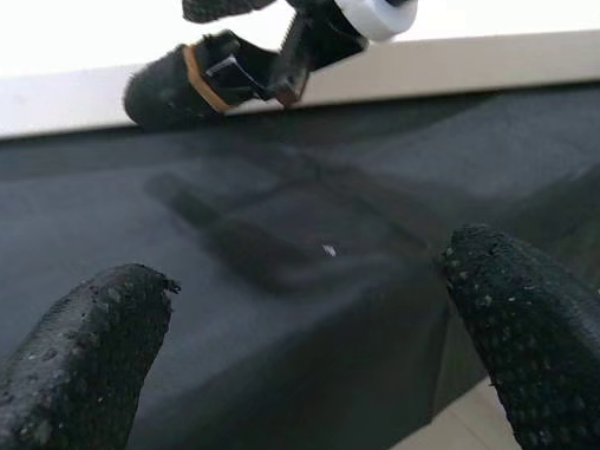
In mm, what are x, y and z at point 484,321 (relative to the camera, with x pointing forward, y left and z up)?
(86, -33, -17)

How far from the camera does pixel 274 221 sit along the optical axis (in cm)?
22.9

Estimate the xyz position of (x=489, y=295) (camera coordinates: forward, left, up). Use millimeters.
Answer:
(86, -33, -12)

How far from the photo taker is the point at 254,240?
0.219 meters

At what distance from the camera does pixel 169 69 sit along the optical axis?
8.19 inches

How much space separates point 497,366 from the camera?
0.269ft

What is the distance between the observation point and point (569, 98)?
0.344 meters

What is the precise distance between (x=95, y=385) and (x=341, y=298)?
0.140 metres

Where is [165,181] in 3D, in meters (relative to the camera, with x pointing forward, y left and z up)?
(0.238, 0.067, 0.022)

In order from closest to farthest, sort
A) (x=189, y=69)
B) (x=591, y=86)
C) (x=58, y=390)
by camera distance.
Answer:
1. (x=58, y=390)
2. (x=189, y=69)
3. (x=591, y=86)

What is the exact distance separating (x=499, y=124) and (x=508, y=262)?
0.829 feet

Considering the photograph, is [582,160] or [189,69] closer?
[189,69]

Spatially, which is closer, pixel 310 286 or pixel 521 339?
pixel 521 339

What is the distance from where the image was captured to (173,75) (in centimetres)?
20.7

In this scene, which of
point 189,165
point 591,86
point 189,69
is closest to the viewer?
point 189,69

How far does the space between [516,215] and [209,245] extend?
0.158m

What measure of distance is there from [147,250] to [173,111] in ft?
0.219

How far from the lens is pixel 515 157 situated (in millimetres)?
286

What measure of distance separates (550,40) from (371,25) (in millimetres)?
206

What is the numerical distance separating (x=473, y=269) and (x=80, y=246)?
0.170 metres

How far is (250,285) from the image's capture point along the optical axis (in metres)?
0.199

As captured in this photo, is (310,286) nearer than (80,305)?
No

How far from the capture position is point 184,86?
0.206 metres
